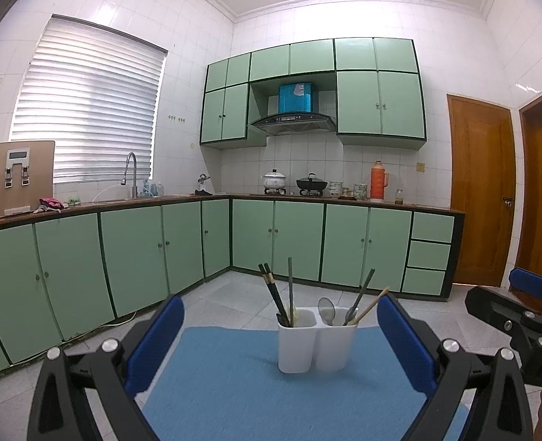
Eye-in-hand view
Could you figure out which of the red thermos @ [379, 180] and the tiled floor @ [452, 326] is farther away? The red thermos.
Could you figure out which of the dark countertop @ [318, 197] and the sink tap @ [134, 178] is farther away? The dark countertop.
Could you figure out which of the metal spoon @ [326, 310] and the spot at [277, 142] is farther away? The spot at [277, 142].
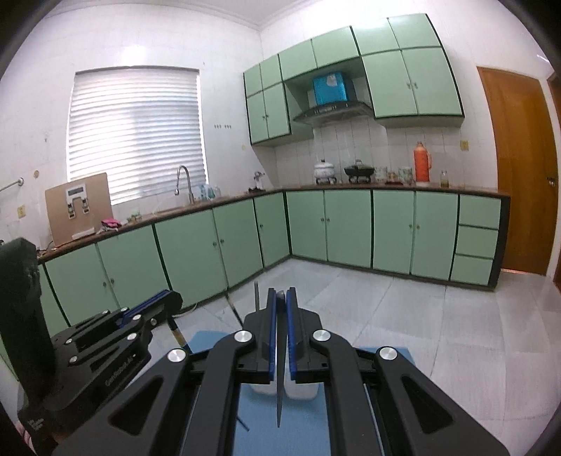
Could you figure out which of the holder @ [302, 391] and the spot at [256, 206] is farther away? The spot at [256, 206].
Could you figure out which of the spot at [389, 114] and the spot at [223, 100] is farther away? The spot at [223, 100].
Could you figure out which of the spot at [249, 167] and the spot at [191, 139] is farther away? The spot at [249, 167].
